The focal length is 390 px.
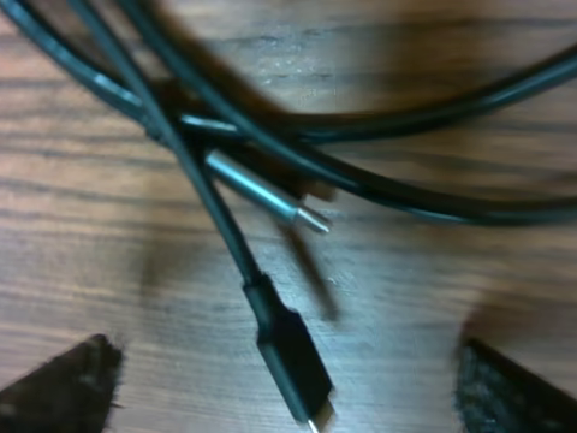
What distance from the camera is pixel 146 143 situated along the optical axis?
3.55 inches

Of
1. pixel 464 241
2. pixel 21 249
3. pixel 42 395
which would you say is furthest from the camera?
pixel 21 249

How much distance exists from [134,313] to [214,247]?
0.037 meters

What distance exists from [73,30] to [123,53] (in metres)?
0.014

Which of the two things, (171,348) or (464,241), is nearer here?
(464,241)

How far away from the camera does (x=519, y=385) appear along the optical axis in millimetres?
72

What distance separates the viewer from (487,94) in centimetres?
7.2

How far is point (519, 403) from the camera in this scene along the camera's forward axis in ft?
0.236

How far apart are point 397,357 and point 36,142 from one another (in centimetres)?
10.7

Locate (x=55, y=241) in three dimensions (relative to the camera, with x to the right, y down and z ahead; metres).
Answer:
(-0.064, 0.007, 0.108)

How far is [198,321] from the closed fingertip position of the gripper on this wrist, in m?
0.032

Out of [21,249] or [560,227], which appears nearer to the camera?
[560,227]

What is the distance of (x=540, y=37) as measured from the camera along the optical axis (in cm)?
6.8

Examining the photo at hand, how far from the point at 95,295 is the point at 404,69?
102 mm

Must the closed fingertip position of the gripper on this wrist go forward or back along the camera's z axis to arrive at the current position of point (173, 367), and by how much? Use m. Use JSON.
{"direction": "forward", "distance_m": 0.027}

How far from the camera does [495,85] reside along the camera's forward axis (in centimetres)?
7.1

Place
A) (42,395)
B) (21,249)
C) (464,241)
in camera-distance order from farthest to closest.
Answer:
(21,249), (464,241), (42,395)

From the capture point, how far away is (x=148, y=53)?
0.265 ft

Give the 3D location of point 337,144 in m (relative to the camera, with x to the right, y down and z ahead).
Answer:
(0.010, -0.015, 0.083)

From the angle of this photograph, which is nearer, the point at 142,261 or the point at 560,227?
the point at 560,227

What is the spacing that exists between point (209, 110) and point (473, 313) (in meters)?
0.078

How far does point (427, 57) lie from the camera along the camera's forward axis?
7.2 cm

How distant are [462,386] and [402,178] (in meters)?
0.055

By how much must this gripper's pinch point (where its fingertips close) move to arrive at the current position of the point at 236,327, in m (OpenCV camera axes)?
(-0.016, -0.003, 0.016)

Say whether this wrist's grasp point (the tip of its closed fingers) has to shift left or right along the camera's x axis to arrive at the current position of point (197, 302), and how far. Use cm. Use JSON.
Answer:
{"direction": "left", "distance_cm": 2.6}

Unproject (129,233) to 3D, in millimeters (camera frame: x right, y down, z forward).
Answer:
(-42, 5, 102)

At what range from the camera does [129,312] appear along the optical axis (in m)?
0.115
